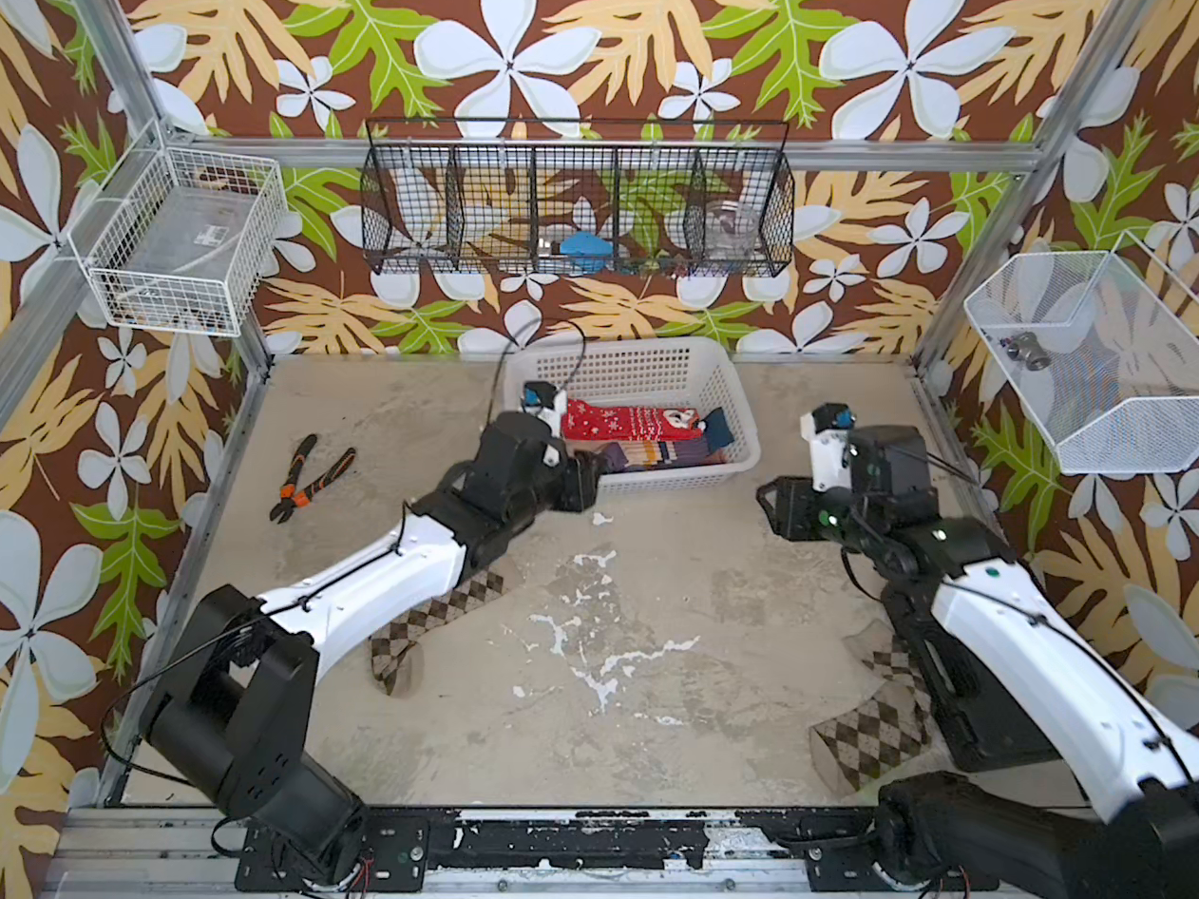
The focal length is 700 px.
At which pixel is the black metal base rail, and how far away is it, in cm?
(400, 854), 75.2 cm
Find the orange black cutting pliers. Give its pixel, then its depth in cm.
(289, 497), 103.4 cm
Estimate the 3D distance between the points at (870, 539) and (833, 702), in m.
0.358
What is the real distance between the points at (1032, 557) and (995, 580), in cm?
57.5
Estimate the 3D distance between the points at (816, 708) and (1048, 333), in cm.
55.9
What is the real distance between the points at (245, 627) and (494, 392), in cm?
28.7
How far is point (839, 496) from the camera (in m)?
0.709
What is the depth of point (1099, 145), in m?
0.873
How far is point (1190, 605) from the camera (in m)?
0.736
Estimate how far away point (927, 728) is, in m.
0.825
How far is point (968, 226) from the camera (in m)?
1.065
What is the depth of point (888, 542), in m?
0.599
